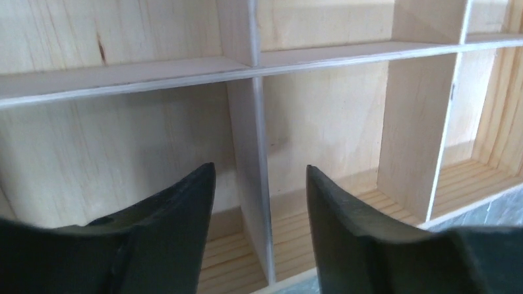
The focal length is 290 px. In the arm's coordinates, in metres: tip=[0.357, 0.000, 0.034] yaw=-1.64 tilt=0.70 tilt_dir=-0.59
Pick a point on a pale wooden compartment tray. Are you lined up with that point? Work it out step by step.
Pale wooden compartment tray: at (374, 79)
Spot straight below the gripper: (247, 157)
Error right in the picture ≈ 0.085 m
Error up in the picture ≈ 0.044 m
Picture right, in the arm's axes = (cos(yaw), sin(yaw)) = (cos(-1.64), sin(-1.64)) = (-0.069, -0.998)
Picture up, in the arm's axes = (-sin(yaw), cos(yaw)) = (0.998, -0.069)
Move = error right * picture right + error up * picture up = 0.085 * (-0.069, -0.998) + 0.044 * (0.998, -0.069) = (0.038, -0.088) m
Goal = tip + move = (0.357, 0.000) + (0.038, -0.088) = (0.395, -0.088) m
Length of the move = sqrt(0.038^2 + (-0.088)^2) = 0.096 m
Lined up (within 0.02 m)? 0.096 >= 0.02, so no
